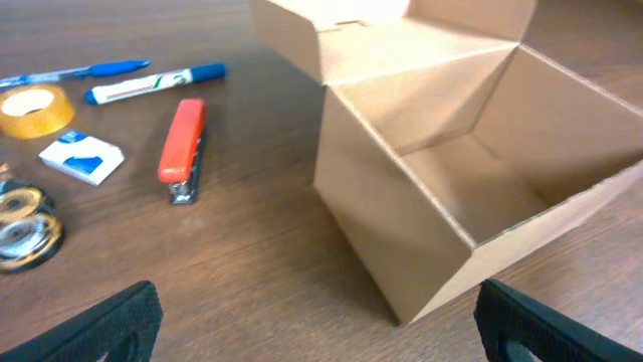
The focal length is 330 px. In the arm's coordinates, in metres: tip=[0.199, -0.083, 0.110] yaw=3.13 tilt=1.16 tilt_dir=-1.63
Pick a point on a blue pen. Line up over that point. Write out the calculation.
Blue pen: pixel (101, 95)
Spot straight below the gripper: below the image
Gap right in the image ≈ -0.201 m
Gap up in the image ≈ 0.229 m
Image right, in the arm's axes = (cos(yaw), sin(yaw)) = (cos(3.13), sin(3.13)) = (-1.000, 0.012)
Image up, in the arm's axes = (-sin(yaw), cos(yaw)) = (-0.012, -1.000)
Move = gap right · image right + gap up · image up = -0.201 · (-1.000, 0.012) + 0.229 · (-0.012, -1.000) = (0.198, -0.231) m
Goal = tip + move = (0.199, -0.083) + (0.198, -0.231) = (0.397, -0.314) m
Distance to move = √(0.198² + (-0.231)²) = 0.304 m
Lined up to begin with (within 0.02 m)? 0.304 ≥ 0.02, so no
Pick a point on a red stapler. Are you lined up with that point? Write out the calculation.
Red stapler: pixel (179, 166)
Spot straight below the gripper: below the image
Gap right in the image ≈ -0.091 m
Gap up in the image ≈ 0.120 m
Image right, in the arm's axes = (cos(yaw), sin(yaw)) = (cos(3.13), sin(3.13)) = (-1.000, 0.012)
Image up, in the arm's axes = (-sin(yaw), cos(yaw)) = (-0.012, -1.000)
Move = gap right · image right + gap up · image up = -0.091 · (-1.000, 0.012) + 0.120 · (-0.012, -1.000) = (0.090, -0.121) m
Goal = tip + move = (0.199, -0.083) + (0.090, -0.121) = (0.289, -0.204) m
Distance to move = √(0.090² + (-0.121)²) = 0.151 m
Lined up (within 0.02 m)? 0.151 ≥ 0.02, so no
